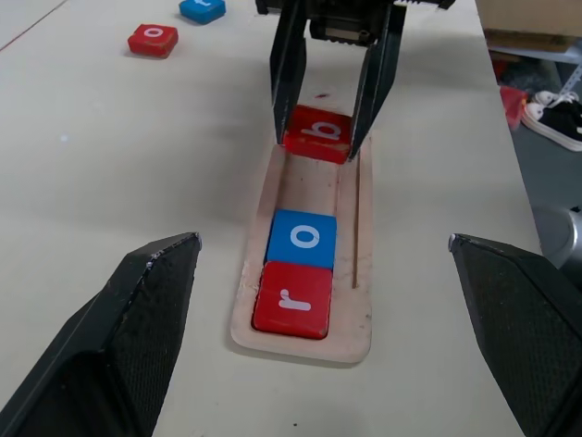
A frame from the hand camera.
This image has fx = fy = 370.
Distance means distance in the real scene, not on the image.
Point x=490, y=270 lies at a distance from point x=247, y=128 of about 7 inches.
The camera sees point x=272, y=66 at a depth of 7 inches.
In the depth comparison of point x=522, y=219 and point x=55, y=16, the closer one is point x=522, y=219.
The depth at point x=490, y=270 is 3 inches.
